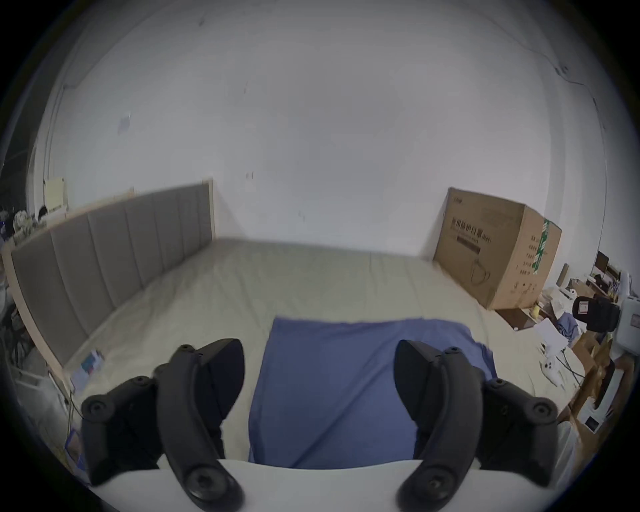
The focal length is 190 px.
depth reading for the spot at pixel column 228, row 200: 1074 mm
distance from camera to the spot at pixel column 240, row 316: 515 mm
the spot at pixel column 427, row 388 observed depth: 62 mm
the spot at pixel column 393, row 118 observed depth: 854 mm
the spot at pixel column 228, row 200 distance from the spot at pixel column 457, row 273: 1441 mm
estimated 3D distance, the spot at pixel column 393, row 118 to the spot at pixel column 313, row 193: 664 mm
